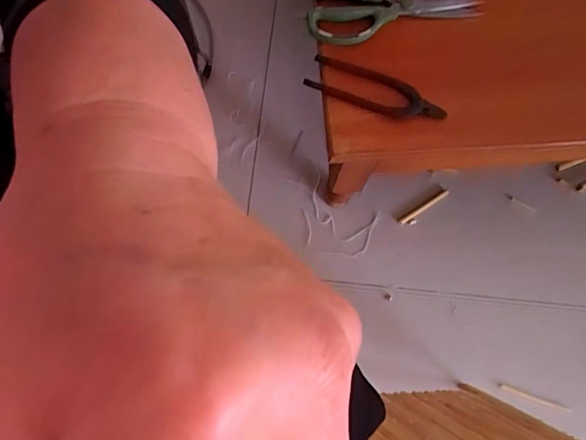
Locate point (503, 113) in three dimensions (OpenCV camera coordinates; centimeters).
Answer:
(23.7, -12.0, 51.3)

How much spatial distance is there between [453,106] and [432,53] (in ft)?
0.201

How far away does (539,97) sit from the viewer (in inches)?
20.18

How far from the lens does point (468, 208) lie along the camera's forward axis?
762 millimetres

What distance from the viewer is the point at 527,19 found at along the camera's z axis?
49.0 cm

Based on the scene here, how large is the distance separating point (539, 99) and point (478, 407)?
36.1 cm

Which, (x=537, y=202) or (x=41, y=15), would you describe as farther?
(x=537, y=202)

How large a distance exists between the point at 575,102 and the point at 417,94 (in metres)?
0.195

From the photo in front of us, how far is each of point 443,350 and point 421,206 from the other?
0.702ft

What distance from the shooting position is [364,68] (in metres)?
0.494

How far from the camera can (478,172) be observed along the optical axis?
0.712m

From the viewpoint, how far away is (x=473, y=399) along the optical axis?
1.846 ft

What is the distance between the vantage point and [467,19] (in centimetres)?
50.8

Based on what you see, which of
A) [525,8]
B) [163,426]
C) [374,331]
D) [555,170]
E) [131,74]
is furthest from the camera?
[555,170]

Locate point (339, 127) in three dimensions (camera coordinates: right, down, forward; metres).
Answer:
(0.052, -0.102, 0.501)

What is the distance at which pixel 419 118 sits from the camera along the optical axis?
0.487 meters

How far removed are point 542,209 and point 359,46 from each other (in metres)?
0.448

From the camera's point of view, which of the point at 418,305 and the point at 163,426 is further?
the point at 418,305

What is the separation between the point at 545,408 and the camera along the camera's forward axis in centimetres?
62.3

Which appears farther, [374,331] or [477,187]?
[477,187]

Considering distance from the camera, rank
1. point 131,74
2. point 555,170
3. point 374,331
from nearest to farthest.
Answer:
1. point 131,74
2. point 374,331
3. point 555,170

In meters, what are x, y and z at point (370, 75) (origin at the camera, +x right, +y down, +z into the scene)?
(0.083, -0.155, 0.492)

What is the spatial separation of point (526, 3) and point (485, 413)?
0.453 m
